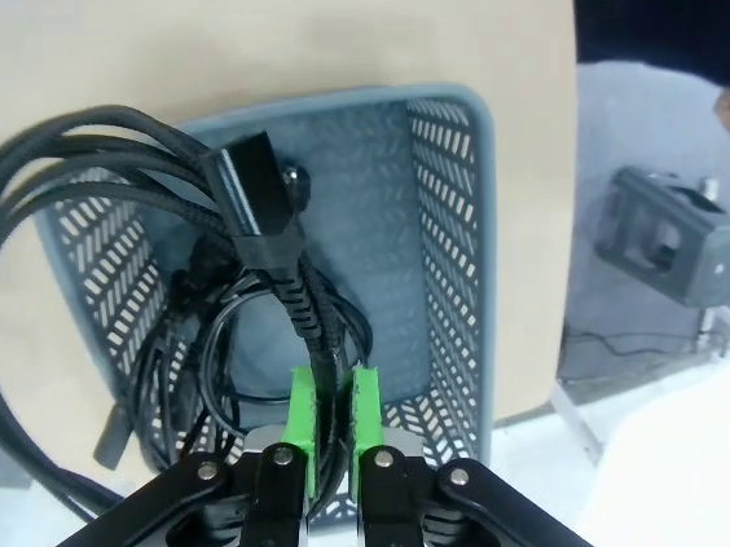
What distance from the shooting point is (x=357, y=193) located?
13.25 inches

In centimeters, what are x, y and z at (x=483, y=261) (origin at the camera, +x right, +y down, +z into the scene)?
(6.2, -0.6, 24.1)

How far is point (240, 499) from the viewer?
9.3cm

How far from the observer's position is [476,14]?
0.956ft

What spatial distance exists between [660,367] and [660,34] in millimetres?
1662

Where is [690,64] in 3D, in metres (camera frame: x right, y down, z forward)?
(0.444, -0.288, 0.488)

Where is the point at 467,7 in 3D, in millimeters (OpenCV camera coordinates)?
(71, -187, 288)

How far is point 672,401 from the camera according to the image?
0.528m

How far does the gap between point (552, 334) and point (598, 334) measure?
1.330 meters

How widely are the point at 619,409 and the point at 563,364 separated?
35.1 cm

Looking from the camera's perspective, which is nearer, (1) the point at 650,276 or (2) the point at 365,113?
(2) the point at 365,113

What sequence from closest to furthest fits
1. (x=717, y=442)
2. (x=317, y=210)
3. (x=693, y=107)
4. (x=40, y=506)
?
1. (x=317, y=210)
2. (x=717, y=442)
3. (x=693, y=107)
4. (x=40, y=506)

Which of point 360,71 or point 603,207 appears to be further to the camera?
point 603,207

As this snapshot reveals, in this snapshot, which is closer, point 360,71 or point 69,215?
point 69,215

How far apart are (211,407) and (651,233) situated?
151.8 cm

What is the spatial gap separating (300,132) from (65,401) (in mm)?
344

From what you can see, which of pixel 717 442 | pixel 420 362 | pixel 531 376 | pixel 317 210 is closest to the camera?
pixel 317 210

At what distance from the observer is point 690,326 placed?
5.387 ft

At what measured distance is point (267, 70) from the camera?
0.292m

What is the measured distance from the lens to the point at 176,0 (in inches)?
10.20

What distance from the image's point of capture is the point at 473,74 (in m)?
0.311

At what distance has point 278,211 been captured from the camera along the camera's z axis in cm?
11.1

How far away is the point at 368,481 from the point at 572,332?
162.9cm
